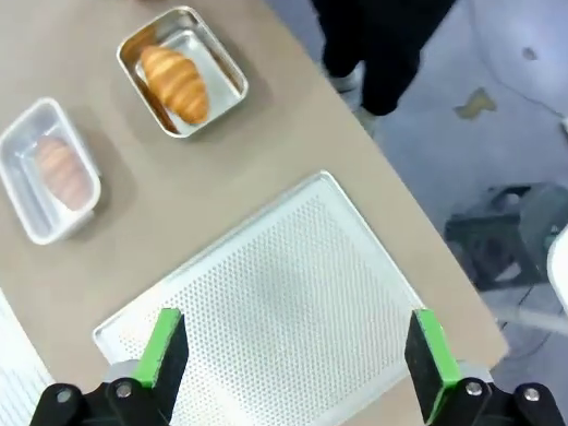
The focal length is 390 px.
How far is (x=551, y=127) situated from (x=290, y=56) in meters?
1.577

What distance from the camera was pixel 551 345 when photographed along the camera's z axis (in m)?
1.399

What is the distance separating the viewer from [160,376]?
0.103 meters

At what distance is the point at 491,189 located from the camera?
1.482 m

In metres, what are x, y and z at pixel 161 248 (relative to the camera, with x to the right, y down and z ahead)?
(-0.168, 0.049, 0.524)

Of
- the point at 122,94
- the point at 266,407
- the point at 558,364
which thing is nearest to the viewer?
the point at 266,407

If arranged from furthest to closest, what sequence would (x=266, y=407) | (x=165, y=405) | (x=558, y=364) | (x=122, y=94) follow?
1. (x=558, y=364)
2. (x=122, y=94)
3. (x=266, y=407)
4. (x=165, y=405)

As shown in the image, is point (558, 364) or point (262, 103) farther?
point (558, 364)

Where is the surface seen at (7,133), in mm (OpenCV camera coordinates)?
(-413, -115, 476)

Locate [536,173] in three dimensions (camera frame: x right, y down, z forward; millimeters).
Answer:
(1124, -175, 1497)

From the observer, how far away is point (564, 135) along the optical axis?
151.6 centimetres

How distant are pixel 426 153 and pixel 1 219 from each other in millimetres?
1428

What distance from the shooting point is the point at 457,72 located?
152.6cm

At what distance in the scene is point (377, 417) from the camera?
509 mm

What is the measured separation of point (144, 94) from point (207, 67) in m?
0.101

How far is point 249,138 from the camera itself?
543 millimetres

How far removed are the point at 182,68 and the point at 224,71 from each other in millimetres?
65

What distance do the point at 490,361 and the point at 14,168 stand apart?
0.782 metres

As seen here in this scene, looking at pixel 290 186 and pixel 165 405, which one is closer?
pixel 165 405

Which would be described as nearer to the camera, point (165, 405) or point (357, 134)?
point (165, 405)

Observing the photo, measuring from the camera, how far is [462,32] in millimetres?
1548

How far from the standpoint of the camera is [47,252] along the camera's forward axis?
518 mm

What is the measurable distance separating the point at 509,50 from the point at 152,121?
1.735 meters
